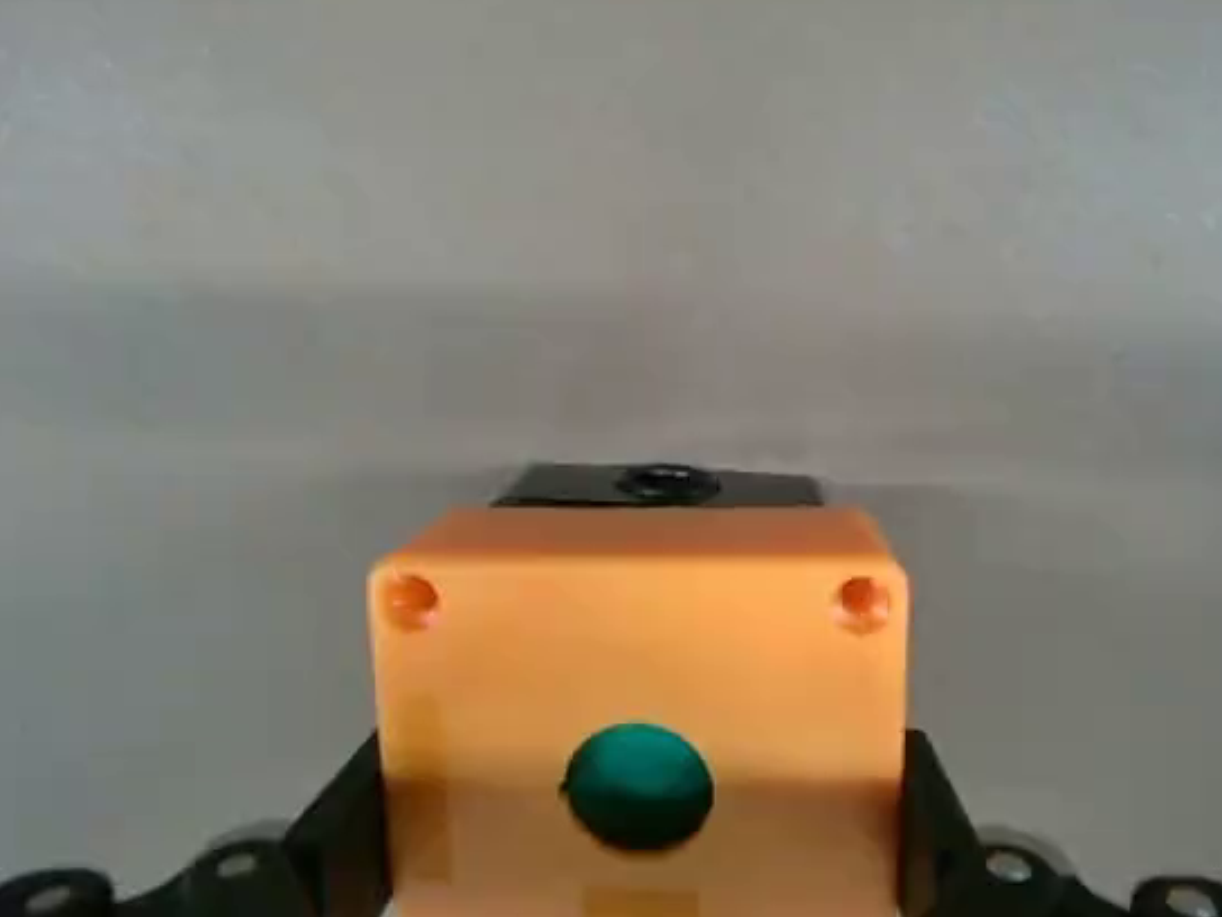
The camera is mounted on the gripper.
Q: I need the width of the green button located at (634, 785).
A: Best guess: 22 mm.
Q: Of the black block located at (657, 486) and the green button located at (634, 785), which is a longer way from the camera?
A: The farther one is the black block.
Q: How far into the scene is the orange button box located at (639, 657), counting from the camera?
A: Estimated at 127 mm.
